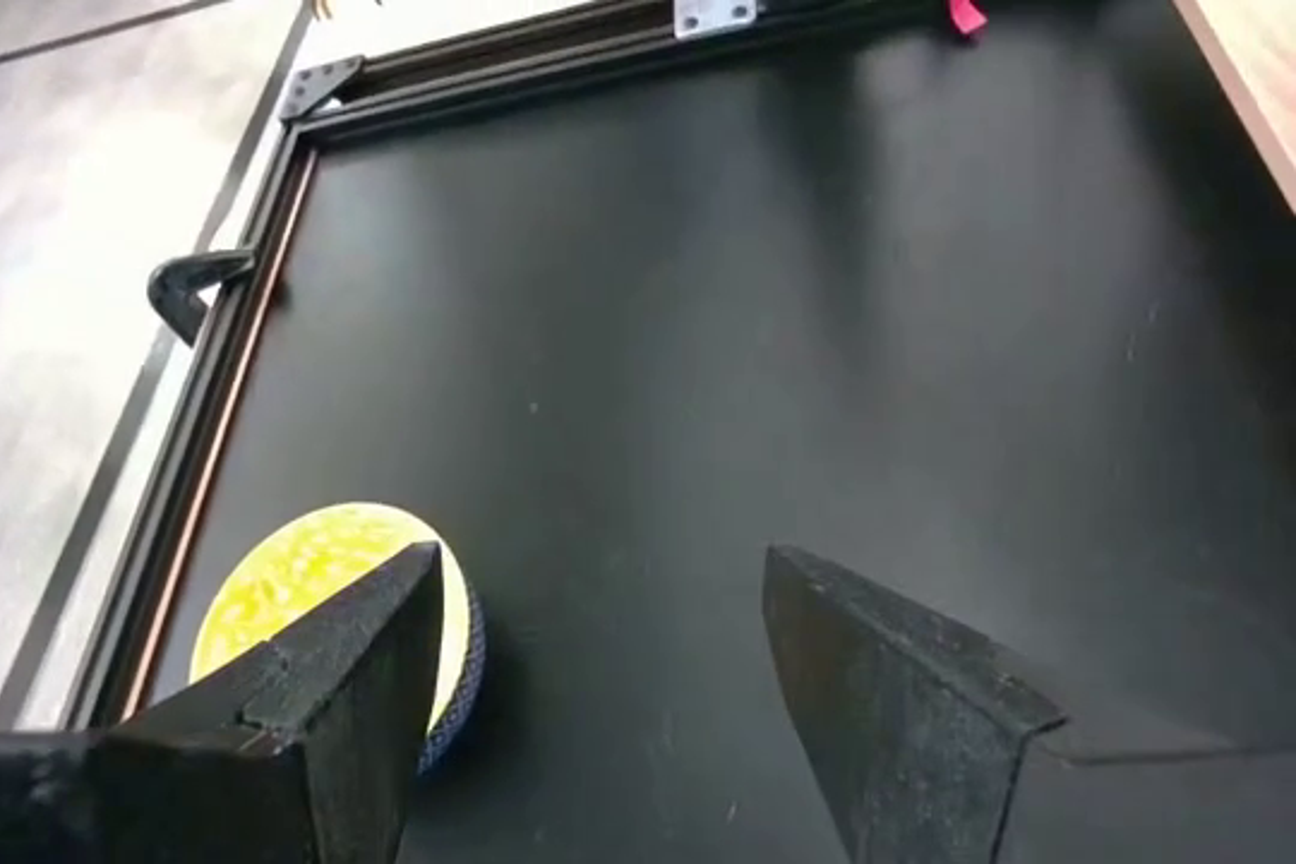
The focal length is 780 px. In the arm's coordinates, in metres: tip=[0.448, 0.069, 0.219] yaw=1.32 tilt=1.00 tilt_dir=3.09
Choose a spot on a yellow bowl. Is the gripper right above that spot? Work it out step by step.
Yellow bowl: pixel (294, 567)
Where the gripper would land: (746, 828)
Offset right in the picture ~ -0.174 m
Offset up in the picture ~ 0.107 m
Picture right, in the arm's axes = (cos(yaw), sin(yaw)) = (cos(1.32), sin(1.32)) = (0.248, 0.969)
Picture up, in the arm's axes = (-sin(yaw), cos(yaw)) = (-0.969, 0.248)
Move = offset right * picture right + offset up * picture up = -0.174 * (0.248, 0.969) + 0.107 * (-0.969, 0.248) = (-0.147, -0.142) m
Goal = tip + move = (0.448, 0.069) + (-0.147, -0.142) = (0.301, -0.073) m
Length of the move = sqrt((-0.147)**2 + (-0.142)**2) = 0.204 m
Lined up (within 0.02 m)? 0.204 >= 0.02, so no
